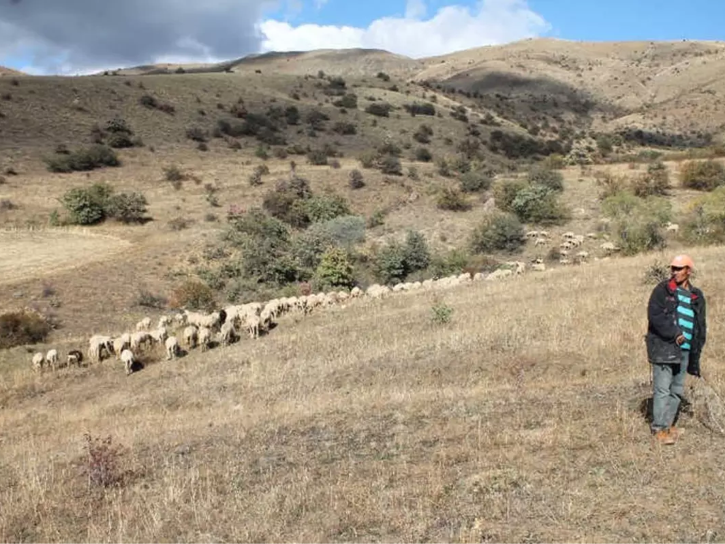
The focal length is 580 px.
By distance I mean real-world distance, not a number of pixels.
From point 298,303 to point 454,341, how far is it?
7764 mm

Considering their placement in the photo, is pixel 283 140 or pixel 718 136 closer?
pixel 283 140

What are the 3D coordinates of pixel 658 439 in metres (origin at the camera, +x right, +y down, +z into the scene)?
(3.02, 1.71, 5.95)

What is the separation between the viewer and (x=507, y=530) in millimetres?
4729

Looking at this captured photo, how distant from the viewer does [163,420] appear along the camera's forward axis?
1002 cm

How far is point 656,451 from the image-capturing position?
19.0ft

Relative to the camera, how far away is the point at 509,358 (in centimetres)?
1034

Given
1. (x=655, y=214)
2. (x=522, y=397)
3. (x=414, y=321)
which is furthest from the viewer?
(x=655, y=214)

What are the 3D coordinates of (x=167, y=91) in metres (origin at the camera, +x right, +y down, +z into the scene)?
(-19.49, -18.06, 58.52)

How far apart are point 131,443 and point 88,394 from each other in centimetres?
551

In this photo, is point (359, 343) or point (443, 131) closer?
point (359, 343)

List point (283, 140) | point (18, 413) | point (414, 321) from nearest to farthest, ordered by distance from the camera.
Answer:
point (18, 413) → point (414, 321) → point (283, 140)

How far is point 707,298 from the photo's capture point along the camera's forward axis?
485 inches

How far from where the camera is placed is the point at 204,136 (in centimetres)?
5052

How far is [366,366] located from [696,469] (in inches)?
268

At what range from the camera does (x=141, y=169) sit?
137ft

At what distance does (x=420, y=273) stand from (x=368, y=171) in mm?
18132

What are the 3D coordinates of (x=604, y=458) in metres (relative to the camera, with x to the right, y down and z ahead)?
(2.40, 1.85, 5.79)

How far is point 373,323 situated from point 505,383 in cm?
637

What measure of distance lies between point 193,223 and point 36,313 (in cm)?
1305

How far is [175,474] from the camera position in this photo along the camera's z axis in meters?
6.88

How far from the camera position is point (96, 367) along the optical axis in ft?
49.4

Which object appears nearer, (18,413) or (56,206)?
(18,413)
